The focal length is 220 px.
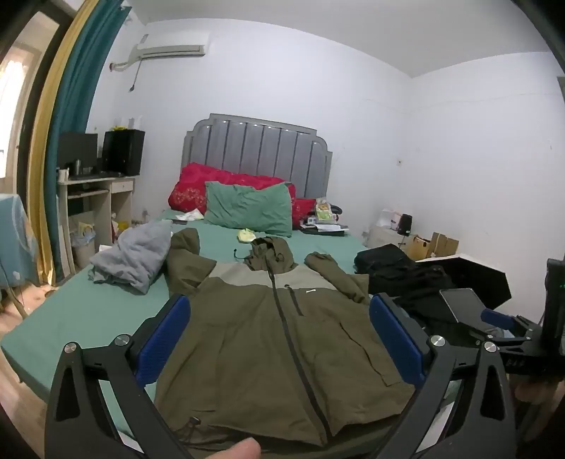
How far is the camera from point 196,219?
148.3 centimetres

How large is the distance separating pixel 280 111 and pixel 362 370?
218.6cm

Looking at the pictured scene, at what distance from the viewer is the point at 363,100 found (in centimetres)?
207.2

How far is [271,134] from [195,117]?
0.779 metres

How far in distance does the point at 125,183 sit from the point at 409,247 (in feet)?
9.645

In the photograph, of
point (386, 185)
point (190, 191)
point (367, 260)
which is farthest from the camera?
point (386, 185)

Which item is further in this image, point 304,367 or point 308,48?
point 308,48

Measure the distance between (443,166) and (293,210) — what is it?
5.850ft

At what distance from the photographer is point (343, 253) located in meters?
1.252

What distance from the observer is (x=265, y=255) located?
0.947 metres

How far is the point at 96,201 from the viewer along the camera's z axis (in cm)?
142.2

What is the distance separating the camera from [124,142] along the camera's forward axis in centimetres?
149.5

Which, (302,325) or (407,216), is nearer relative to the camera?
(302,325)

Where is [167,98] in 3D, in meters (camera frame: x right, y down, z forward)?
(-1.121, -1.340, 1.685)

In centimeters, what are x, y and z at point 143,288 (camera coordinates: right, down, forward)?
(-40.9, 17.3, 54.9)

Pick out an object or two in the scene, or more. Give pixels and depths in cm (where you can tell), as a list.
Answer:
- green bed sheet (88,310)
- olive-green hooded jacket (268,339): 45.7 cm

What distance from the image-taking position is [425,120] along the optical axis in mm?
1978

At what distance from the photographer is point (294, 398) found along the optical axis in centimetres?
29.8
